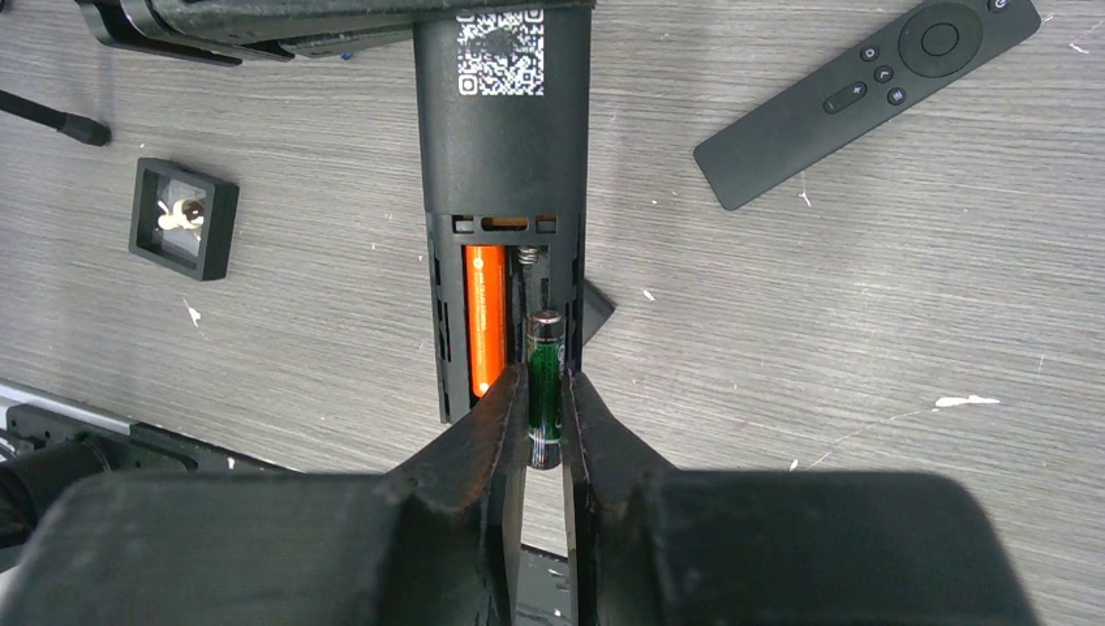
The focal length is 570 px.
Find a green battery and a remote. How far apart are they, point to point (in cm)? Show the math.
Green battery: at (546, 331), depth: about 13.5 cm
Remote: at (953, 33), depth: about 24.9 cm
Offset across the image: about 22.2 cm
Depth offset = 24.9 - 13.5 = 11.4 cm
Straight-line distance = sqrt(offset across the image^2 + depth offset^2) = sqrt(22.2^2 + 11.4^2) = 25.0 cm
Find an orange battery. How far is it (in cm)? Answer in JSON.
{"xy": [485, 257], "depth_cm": 13.7}
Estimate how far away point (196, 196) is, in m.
0.386
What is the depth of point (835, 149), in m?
0.270
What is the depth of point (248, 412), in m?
0.418
